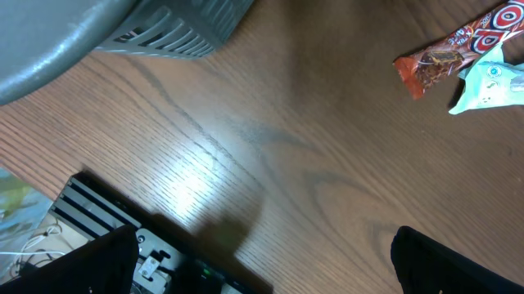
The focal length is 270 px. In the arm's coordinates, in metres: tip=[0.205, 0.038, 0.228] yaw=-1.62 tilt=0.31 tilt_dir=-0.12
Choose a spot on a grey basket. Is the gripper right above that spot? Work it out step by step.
Grey basket: pixel (175, 28)
Going straight down, the gripper lands at: (259, 146)
Offset right in the picture ≈ -0.047 m
Offset up in the picture ≈ 0.090 m
Picture right, in the arm's axes = (cos(yaw), sin(yaw)) = (cos(-1.62), sin(-1.62)) = (-0.049, -0.999)
Picture up, in the arm's axes = (-sin(yaw), cos(yaw)) = (0.999, -0.049)
Move = offset right × picture right + offset up × picture up = -0.047 × (-0.049, -0.999) + 0.090 × (0.999, -0.049) = (0.092, 0.043) m
New position = tip + move = (0.205, 0.038) + (0.092, 0.043) = (0.297, 0.081) m
Distance to move = √(0.092² + 0.043²) = 0.102 m
Lined up (within 0.02 m)? 0.102 ≥ 0.02, so no
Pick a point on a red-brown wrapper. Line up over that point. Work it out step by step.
Red-brown wrapper: pixel (428, 65)
Going straight down, the gripper lands at: (259, 146)
Offset right in the picture ≈ 0.193 m
Offset up in the picture ≈ 0.100 m
Picture right, in the arm's axes = (cos(yaw), sin(yaw)) = (cos(-1.62), sin(-1.62)) = (-0.049, -0.999)
Picture up, in the arm's axes = (-sin(yaw), cos(yaw)) = (0.999, -0.049)
Move = offset right × picture right + offset up × picture up = 0.193 × (-0.049, -0.999) + 0.100 × (0.999, -0.049) = (0.090, -0.198) m
New position = tip + move = (0.205, 0.038) + (0.090, -0.198) = (0.295, -0.160) m
Distance to move = √(0.090² + (-0.198)²) = 0.217 m
Lined up before moving (within 0.02 m)? 0.217 ≥ 0.02, so no
